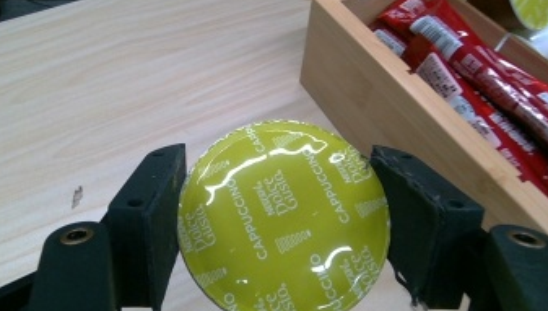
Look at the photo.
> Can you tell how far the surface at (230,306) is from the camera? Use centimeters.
About 7.3 centimeters
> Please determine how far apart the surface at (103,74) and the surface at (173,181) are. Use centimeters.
About 24.4 centimeters
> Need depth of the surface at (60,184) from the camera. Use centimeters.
About 22.4 centimeters
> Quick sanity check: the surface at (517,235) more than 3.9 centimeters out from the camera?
Yes
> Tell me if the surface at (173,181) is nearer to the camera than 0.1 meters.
Yes
